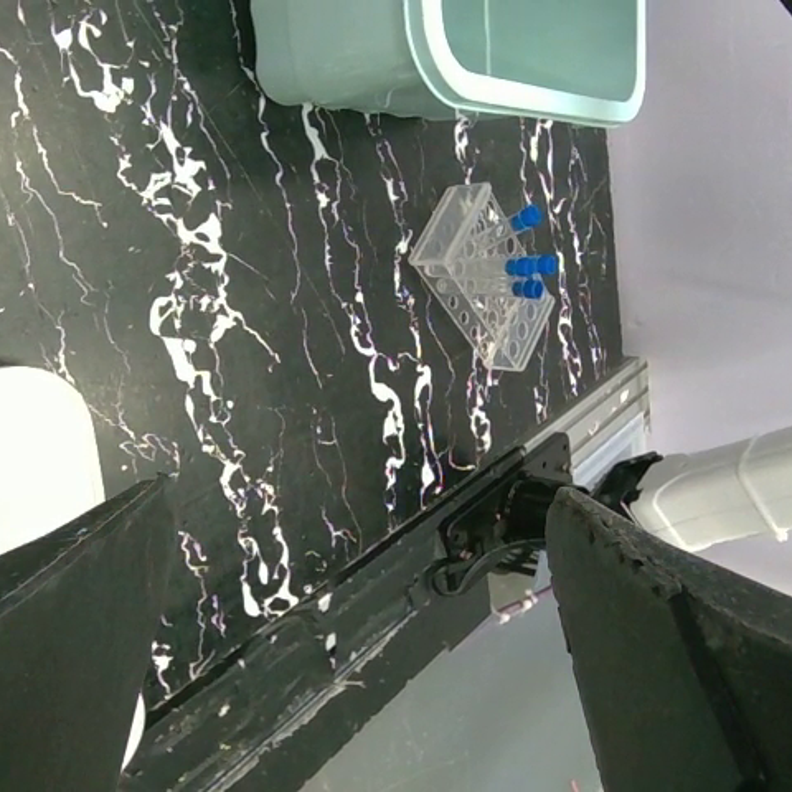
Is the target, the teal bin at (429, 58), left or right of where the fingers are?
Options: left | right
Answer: right
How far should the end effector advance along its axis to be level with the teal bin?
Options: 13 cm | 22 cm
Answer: 22 cm
